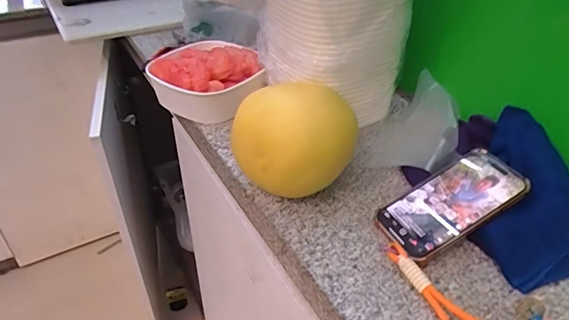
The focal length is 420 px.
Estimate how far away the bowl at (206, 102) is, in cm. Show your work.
Opposite edges: (146, 75), (266, 75)
Physical span parallel to the image plane ≈ 17.2 cm
Span in the image = 266 − 146 = 120 px
Depth = focal length × physical span / span in the image = 420 × 17.2 / 120 = 60.2 cm
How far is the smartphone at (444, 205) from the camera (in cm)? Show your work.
Opposite edges: (394, 240), (508, 165)
Physical span parallel to the image plane ≈ 14.2 cm
Span in the image = √((508 − 394)² + (240 − 165)²) = 136 px
Depth = focal length × physical span / span in the image = 420 × 14.2 / 136 = 43.9 cm
